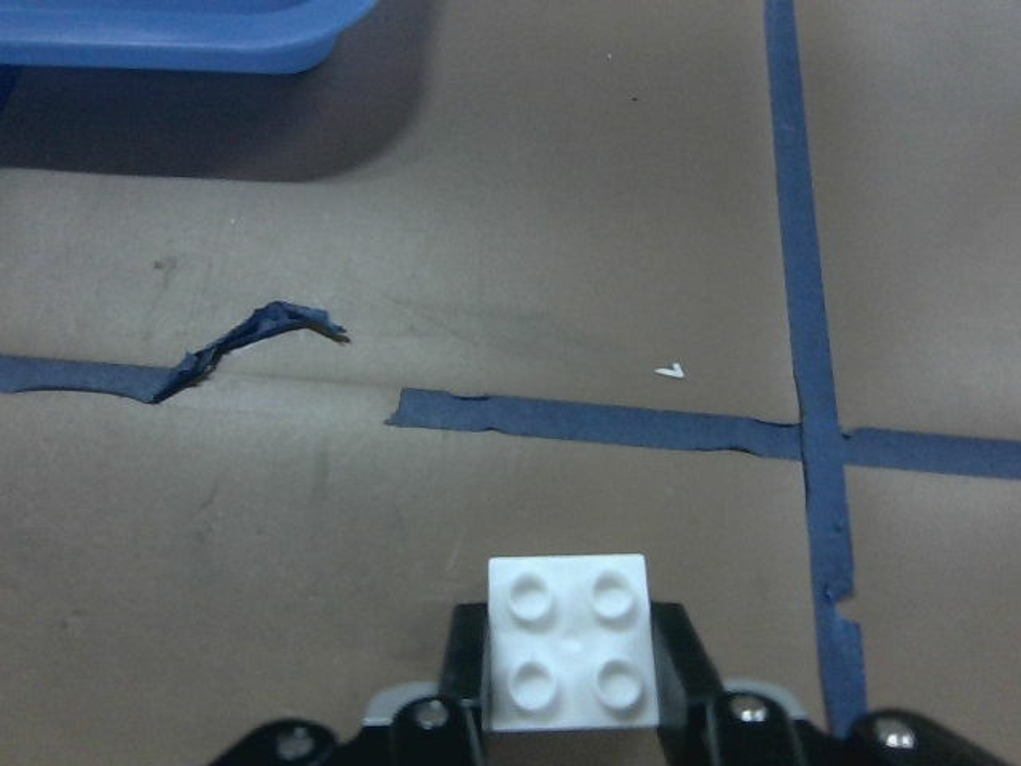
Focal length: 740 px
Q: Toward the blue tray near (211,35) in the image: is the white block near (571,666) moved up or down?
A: Up
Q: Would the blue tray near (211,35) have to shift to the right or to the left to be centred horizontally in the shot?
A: Right
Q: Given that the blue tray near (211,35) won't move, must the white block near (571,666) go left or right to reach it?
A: Left
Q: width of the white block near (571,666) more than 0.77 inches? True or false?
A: True
